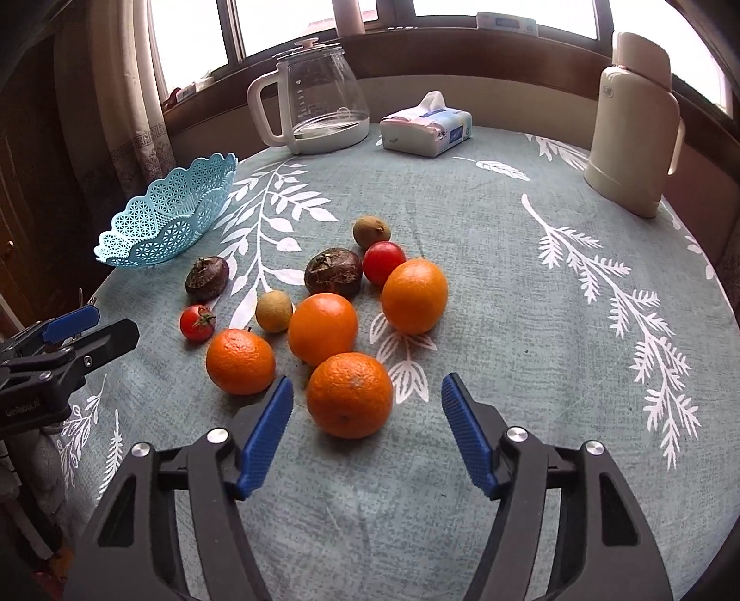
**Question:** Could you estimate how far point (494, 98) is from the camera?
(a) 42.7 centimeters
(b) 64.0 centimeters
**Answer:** a

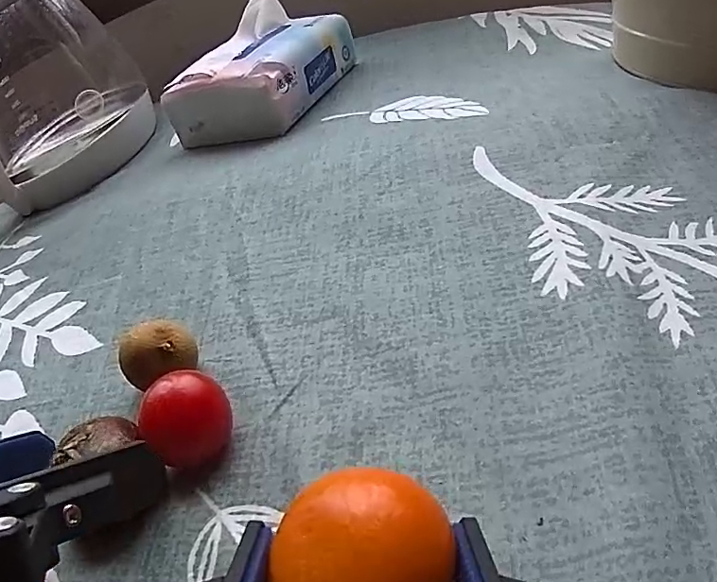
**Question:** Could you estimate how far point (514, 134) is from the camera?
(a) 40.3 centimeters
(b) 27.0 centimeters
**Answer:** b

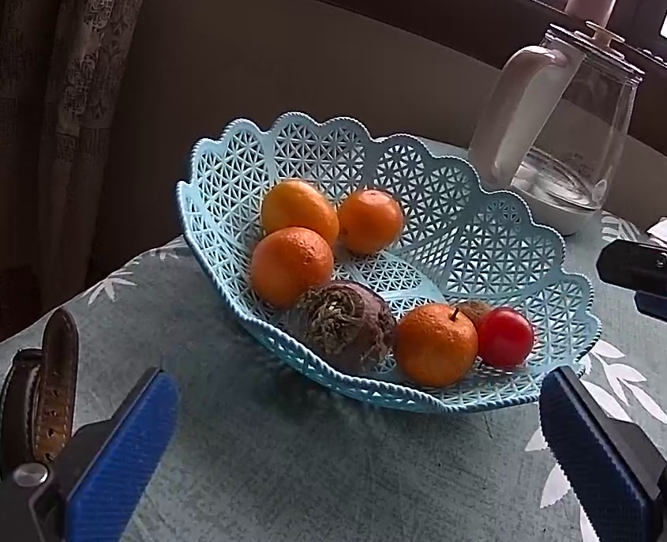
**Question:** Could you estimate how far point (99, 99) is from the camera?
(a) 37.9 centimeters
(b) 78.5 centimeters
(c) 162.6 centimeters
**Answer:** b

